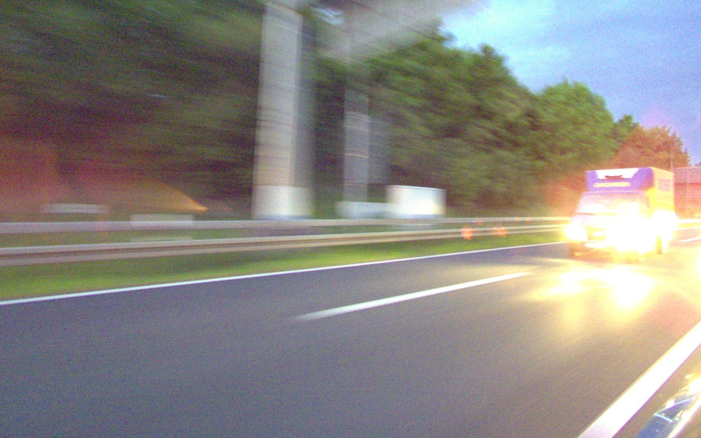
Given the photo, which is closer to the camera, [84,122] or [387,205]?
[84,122]

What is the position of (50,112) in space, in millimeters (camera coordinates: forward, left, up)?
(12163, 9059, 3109)

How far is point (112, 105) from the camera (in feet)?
42.5

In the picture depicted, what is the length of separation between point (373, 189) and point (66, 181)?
45.1 ft

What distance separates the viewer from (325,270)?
1005 centimetres

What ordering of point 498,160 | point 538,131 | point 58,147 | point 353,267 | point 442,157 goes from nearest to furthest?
point 353,267 < point 58,147 < point 442,157 < point 498,160 < point 538,131

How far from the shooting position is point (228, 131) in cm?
1529

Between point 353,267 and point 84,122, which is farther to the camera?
point 84,122

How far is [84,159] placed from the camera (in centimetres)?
1283

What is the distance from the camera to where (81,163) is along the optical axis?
41.5 ft

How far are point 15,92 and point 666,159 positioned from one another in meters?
73.0

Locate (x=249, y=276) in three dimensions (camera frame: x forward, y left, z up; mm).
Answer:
(9121, 2227, -1213)

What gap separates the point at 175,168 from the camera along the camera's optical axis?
1448 centimetres

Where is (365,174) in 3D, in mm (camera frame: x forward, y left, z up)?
(16532, -584, 1682)

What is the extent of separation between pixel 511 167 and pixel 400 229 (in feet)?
55.7

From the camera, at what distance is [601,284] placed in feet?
29.2

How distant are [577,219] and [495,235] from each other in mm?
4960

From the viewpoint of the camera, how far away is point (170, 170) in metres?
14.2

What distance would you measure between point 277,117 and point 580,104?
2949cm

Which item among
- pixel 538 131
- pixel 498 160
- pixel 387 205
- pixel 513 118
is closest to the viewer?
pixel 387 205

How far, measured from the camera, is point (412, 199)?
709 inches

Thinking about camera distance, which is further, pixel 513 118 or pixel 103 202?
pixel 513 118

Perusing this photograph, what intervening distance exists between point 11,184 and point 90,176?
6.76 feet
